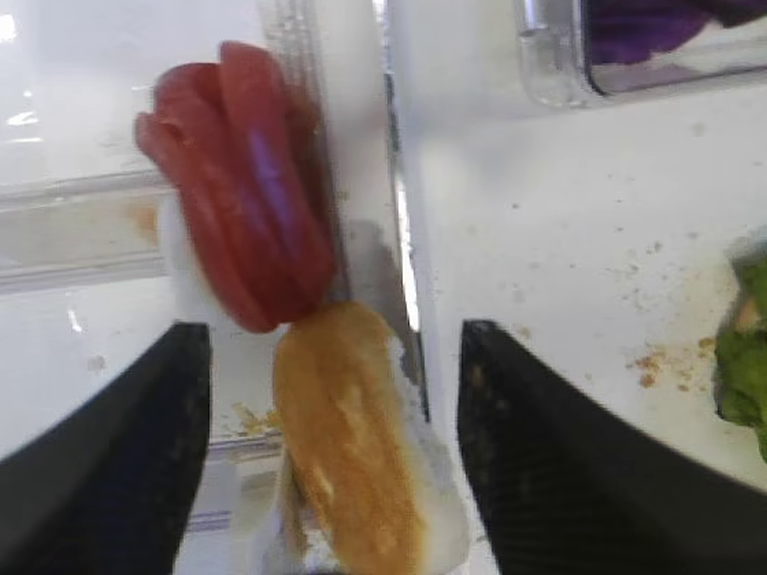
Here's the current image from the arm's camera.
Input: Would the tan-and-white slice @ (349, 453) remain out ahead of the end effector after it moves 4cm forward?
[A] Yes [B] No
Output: [A]
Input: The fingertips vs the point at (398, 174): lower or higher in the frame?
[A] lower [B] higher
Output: [A]
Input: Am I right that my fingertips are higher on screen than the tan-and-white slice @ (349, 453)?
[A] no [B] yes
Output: [B]
